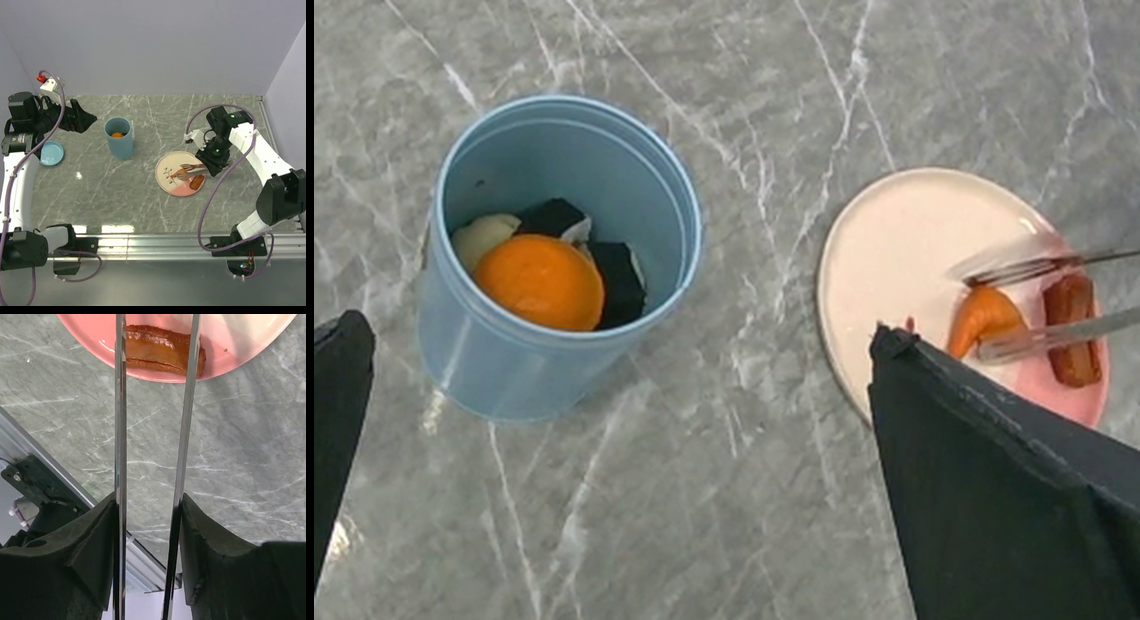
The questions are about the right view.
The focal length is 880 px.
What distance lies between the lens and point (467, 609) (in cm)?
42.2

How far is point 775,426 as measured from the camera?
1.678 feet

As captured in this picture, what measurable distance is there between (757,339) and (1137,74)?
43.3 cm

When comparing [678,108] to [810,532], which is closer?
[810,532]

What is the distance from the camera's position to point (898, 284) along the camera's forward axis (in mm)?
564

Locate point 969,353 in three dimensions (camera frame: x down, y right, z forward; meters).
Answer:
(0.026, 0.149, 0.559)

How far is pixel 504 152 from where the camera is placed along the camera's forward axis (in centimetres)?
37.8

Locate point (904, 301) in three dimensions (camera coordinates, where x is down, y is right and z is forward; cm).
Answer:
(-0.6, 11.0, 56.2)

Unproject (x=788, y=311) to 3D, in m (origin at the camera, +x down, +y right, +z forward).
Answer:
(0.000, 0.036, 0.539)

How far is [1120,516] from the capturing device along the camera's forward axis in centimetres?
7.6

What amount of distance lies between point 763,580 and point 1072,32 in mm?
512

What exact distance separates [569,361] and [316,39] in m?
0.28

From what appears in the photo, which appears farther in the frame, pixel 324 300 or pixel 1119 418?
pixel 1119 418

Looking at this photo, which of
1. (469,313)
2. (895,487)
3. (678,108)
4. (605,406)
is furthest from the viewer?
(678,108)

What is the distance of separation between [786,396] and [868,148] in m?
0.19

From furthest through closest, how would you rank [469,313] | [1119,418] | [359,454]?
[1119,418] → [359,454] → [469,313]

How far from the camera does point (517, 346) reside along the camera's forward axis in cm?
33.8

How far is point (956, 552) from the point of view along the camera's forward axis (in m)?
0.11

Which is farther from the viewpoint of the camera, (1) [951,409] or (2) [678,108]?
(2) [678,108]

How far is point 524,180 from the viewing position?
0.41m

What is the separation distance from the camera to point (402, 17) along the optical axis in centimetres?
50.5

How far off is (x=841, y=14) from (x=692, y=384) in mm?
309

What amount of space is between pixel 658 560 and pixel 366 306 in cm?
20.3
